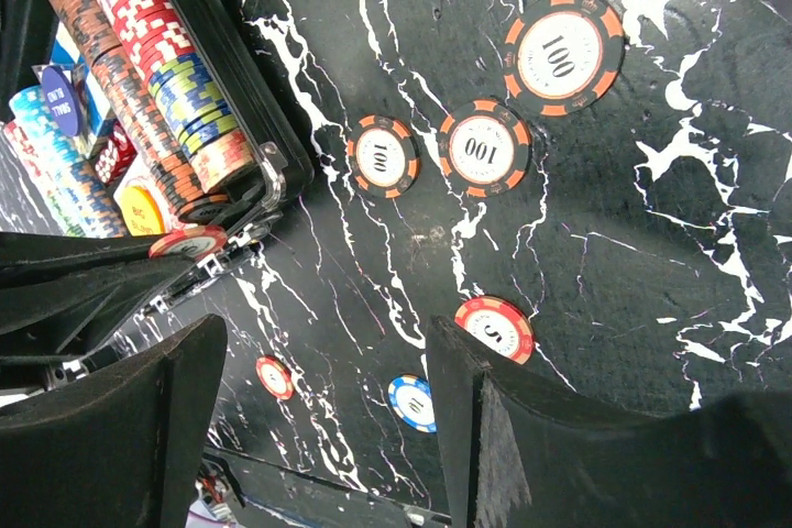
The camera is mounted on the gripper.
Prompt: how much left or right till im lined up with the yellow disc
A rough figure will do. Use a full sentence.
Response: The arm's lateral step to align the jaws with the yellow disc is 134 mm left.

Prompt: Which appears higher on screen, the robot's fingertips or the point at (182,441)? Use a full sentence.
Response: The robot's fingertips are higher in the photo.

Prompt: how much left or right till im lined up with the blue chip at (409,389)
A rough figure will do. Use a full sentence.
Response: The arm's lateral step to align the jaws with the blue chip at (409,389) is 46 mm right.

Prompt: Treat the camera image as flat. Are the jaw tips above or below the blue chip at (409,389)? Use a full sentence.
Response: In the camera image, the jaw tips are above the blue chip at (409,389).

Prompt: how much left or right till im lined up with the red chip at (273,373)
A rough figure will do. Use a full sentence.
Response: The arm's lateral step to align the jaws with the red chip at (273,373) is 50 mm left.

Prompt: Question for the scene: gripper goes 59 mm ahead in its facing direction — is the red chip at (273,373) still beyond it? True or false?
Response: true

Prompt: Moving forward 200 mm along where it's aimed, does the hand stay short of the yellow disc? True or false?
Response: false

